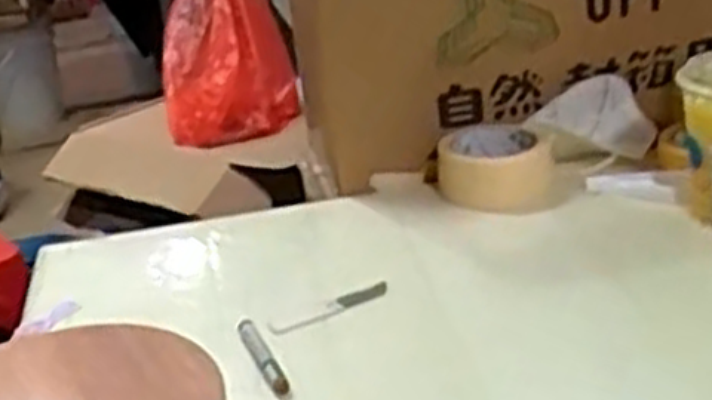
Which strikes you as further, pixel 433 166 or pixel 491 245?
pixel 433 166

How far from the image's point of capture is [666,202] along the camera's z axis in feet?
3.065

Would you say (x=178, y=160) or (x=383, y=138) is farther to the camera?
(x=178, y=160)

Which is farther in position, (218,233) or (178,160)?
(178,160)

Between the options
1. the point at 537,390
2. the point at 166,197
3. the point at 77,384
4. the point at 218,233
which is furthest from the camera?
the point at 166,197

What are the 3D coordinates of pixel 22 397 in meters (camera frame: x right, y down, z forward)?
(-0.186, 0.111, 0.612)

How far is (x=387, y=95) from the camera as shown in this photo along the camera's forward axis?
104.9cm

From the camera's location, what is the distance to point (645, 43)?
1.031 meters

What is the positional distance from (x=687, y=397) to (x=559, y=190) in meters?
0.289

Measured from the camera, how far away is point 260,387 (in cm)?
74.0

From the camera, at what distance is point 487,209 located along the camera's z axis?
3.254 feet

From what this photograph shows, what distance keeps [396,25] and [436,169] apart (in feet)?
0.459

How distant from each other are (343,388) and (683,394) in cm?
22.1

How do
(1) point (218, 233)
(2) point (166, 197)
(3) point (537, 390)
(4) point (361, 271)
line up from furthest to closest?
(2) point (166, 197), (1) point (218, 233), (4) point (361, 271), (3) point (537, 390)

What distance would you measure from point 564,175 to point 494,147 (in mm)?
68

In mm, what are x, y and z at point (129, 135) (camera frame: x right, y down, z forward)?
(-313, -89, 1514)

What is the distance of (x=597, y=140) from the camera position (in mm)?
1024

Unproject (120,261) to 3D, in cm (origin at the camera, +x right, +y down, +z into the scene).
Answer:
(-20.5, 5.4, 95.4)

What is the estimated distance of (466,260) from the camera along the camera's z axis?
0.893 m

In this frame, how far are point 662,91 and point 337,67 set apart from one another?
308mm

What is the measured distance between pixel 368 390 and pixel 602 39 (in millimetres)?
464

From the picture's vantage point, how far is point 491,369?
746 mm

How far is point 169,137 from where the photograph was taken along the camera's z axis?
4.856ft
